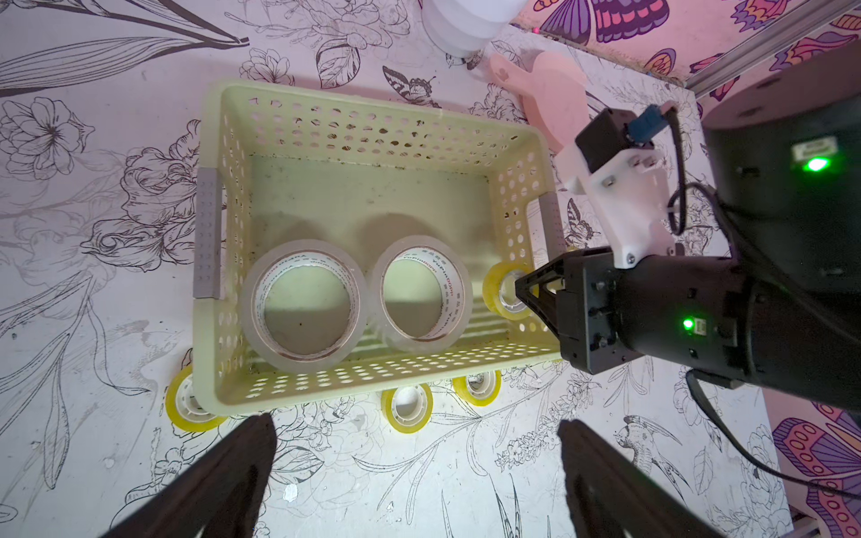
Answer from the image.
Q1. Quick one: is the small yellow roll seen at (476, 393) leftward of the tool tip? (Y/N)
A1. N

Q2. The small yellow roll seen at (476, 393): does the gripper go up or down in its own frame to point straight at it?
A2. down

